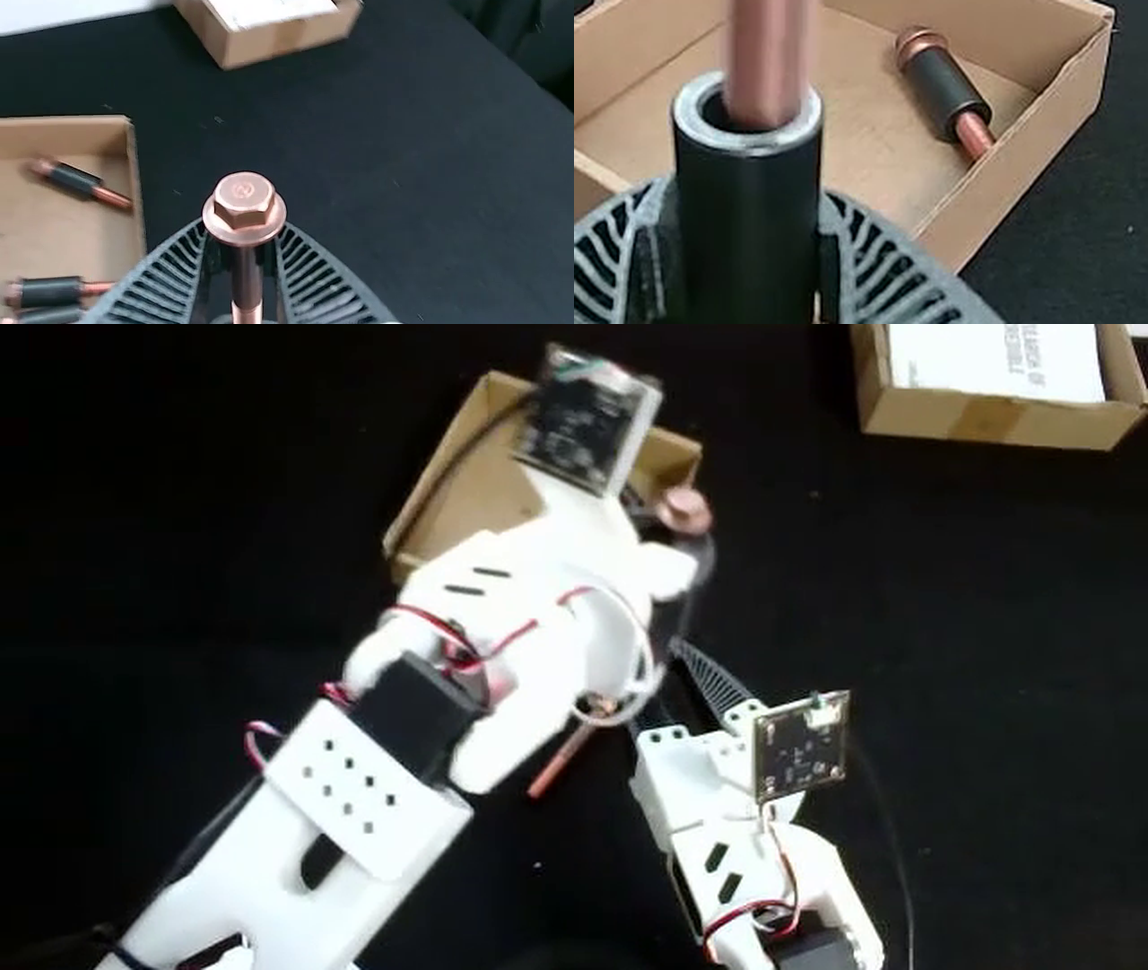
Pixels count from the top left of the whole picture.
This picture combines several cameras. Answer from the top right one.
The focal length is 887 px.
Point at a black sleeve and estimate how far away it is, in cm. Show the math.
Location: (744, 204)
Edges: (678, 213), (818, 218)
Span in pixels = √((818 − 678)² + (218 − 213)²) = 140 px
Actual span ≈ 1.8 cm
Distance from the camera = focal length × actual span ÷ span in pixels = 887 × 1.8 ÷ 140 = 11.4 cm
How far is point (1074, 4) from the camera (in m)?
0.343
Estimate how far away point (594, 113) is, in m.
0.363
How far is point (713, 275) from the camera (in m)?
0.118
